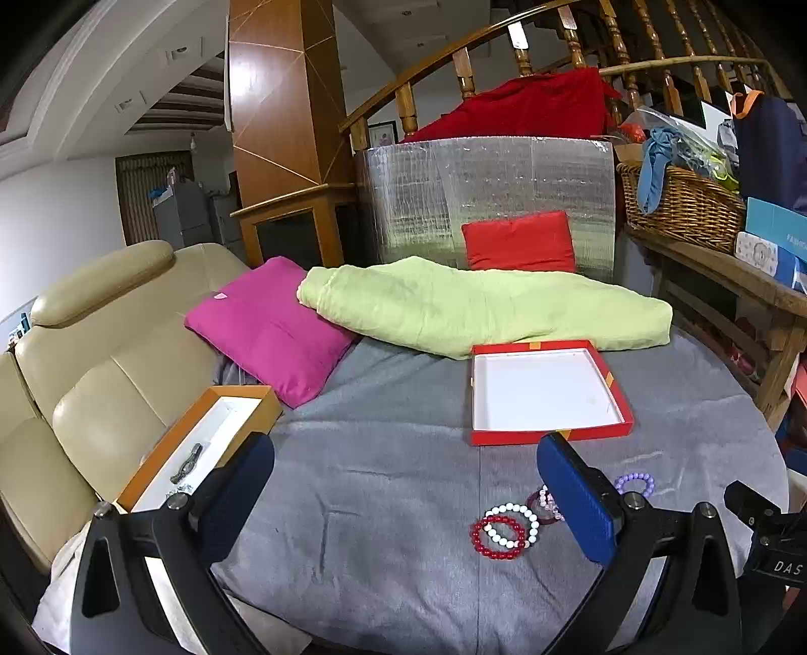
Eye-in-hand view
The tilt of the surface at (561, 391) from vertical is 88 deg.
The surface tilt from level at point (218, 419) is 9 deg.
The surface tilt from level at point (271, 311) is 35 deg.
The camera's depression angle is 24 deg.
